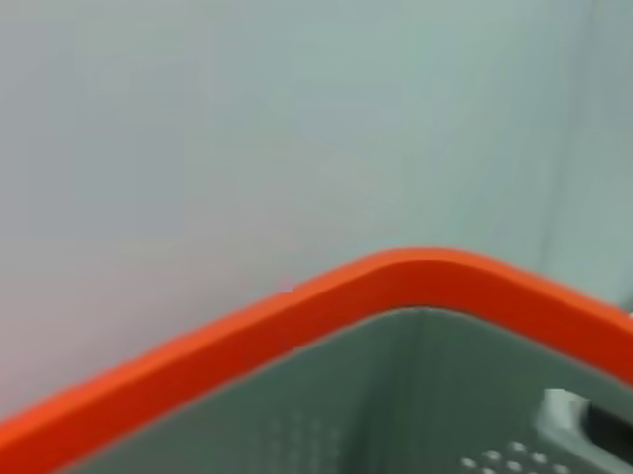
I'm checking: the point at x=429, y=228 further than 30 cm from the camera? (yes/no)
yes
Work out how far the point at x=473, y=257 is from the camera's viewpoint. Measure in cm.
41.4 cm
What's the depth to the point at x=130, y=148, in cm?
34.5 cm
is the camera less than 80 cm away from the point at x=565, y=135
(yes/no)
yes
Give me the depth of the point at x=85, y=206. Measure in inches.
13.5 in
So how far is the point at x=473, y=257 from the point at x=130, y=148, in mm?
147 mm
